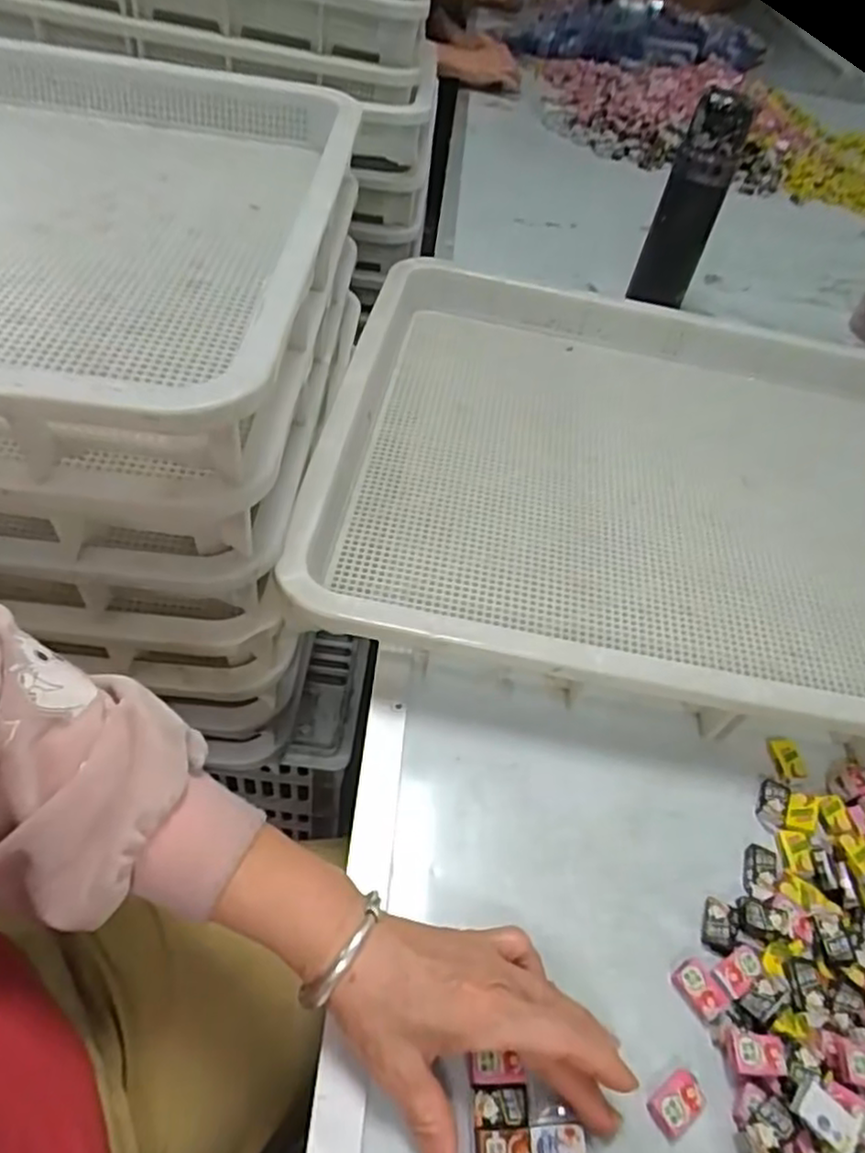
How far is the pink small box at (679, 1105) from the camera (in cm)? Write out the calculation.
Endpoints: (698, 1082), (656, 1125)
True size ≈ 2.9 cm
Apparent size = √((698 − 656)² + (1125 − 1082)²) = 60 px
Focal length ≈ 690 px
Depth = focal length × true size / apparent size = 690 × 2.9 / 60 = 33.4 cm
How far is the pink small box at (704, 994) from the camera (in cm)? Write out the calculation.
Endpoints: (680, 964), (720, 1016)
True size ≈ 3.5 cm
Apparent size = √((720 − 680)² + (1016 − 964)²) = 66 px
Depth = focal length × true size / apparent size = 690 × 3.5 / 66 = 36.6 cm
